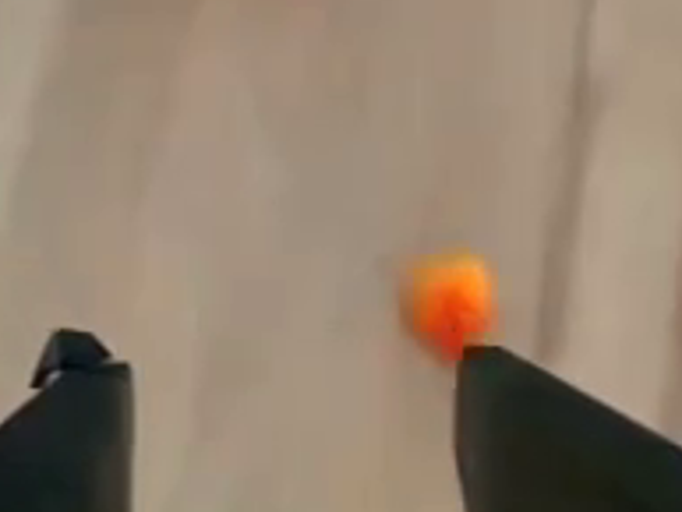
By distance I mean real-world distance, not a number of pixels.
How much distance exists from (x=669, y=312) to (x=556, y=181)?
0.059 metres

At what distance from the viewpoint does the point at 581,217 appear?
0.420 meters

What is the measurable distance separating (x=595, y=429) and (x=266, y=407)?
297 millimetres

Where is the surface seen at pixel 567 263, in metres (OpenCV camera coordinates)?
(0.077, 0.002, 0.415)

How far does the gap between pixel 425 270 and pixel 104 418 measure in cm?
31.2

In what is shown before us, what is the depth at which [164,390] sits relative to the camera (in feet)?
1.231

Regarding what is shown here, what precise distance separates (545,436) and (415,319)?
307 millimetres

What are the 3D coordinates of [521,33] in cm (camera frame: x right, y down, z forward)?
(6.5, -8.2, 42.9)

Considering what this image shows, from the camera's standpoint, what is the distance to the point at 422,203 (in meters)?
0.408

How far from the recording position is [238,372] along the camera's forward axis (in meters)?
0.382

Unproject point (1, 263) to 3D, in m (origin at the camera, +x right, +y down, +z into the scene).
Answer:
(-0.113, 0.002, 0.371)

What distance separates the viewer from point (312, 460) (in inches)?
15.04

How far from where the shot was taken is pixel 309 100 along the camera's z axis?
0.407 m

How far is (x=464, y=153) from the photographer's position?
0.415m

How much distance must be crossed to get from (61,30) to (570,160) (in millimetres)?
188

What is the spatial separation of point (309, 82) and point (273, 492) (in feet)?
0.466

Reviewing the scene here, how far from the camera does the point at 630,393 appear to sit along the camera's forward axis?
1.349ft

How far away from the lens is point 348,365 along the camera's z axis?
39.1cm
